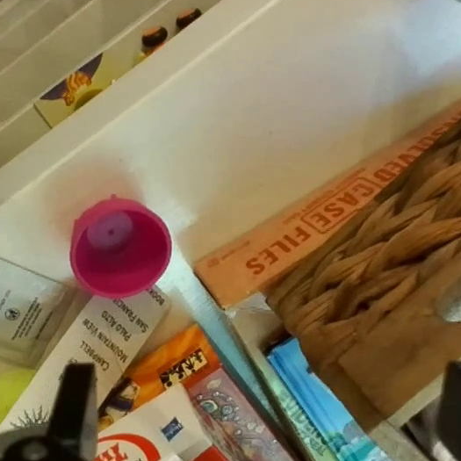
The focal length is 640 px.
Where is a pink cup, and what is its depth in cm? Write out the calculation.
Pixel: (122, 237)
Endpoints: (72, 239), (170, 257)
Span in the image = √((170 - 72)² + (257 - 239)²) = 100 px
Real span ≈ 5.8 cm
Distance = focal length × real span / span in the image = 640 × 5.8 / 100 = 37.1 cm
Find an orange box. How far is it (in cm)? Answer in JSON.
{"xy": [255, 259], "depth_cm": 39.0}
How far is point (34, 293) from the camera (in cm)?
40.1
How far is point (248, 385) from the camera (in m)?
0.480
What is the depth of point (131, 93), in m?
0.376
